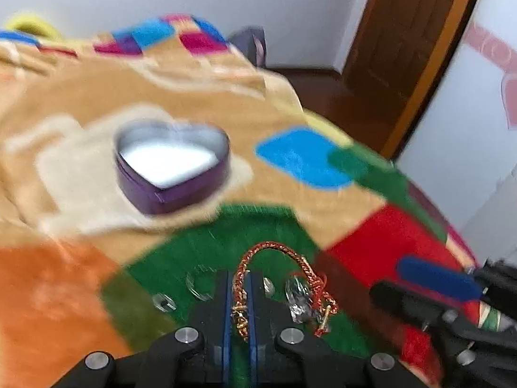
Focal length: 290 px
For this photo, is the purple heart-shaped tin or the patchwork blanket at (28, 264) closer to the camera?

the patchwork blanket

Does the purple heart-shaped tin fit in 7 centimetres of space side to side? Yes or no?

no

